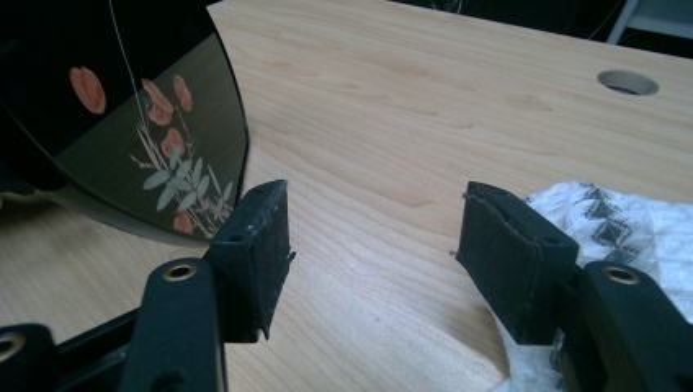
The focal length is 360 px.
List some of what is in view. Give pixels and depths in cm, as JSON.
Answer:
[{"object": "white cloth", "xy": [621, 222], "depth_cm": 12.8}]

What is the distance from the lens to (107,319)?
0.604 ft

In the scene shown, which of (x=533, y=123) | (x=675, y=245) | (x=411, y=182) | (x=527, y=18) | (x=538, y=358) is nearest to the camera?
(x=675, y=245)

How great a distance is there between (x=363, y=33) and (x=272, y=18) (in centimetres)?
13.9

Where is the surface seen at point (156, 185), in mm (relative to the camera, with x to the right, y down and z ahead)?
(-90, -5, 167)

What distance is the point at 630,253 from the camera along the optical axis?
0.12 meters

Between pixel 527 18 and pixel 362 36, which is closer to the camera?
pixel 362 36

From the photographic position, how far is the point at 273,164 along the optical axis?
0.878 feet

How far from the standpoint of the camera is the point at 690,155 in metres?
0.26

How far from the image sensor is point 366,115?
0.31m

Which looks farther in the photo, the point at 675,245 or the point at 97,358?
the point at 675,245

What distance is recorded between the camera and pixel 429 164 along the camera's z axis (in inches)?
10.26

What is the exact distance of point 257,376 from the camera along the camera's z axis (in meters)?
0.16

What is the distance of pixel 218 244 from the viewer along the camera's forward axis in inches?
2.81

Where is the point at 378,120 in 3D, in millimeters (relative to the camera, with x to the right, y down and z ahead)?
(28, -65, 303)

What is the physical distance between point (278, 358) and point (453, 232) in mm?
121

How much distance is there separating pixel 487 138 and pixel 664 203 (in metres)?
0.16

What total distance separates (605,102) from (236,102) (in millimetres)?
314
